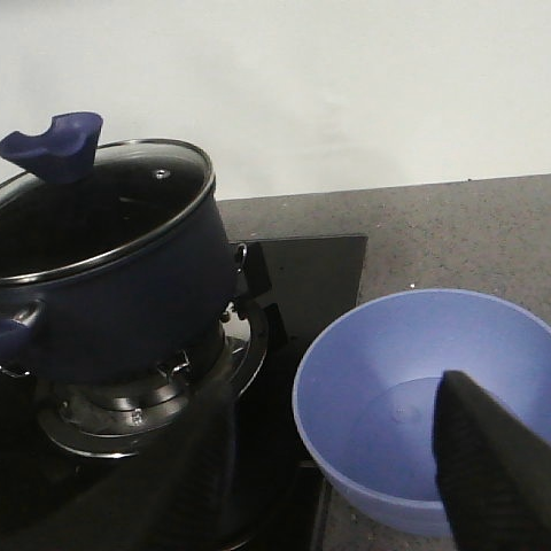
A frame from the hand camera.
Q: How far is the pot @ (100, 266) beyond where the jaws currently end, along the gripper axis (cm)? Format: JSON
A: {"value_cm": 18.8}
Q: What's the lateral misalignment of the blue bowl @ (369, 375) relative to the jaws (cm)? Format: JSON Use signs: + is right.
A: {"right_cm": 2.4}
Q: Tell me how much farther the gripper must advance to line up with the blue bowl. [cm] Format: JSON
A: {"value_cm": 22.2}
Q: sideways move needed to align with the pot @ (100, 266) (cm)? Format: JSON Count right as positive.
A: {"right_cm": -12.5}
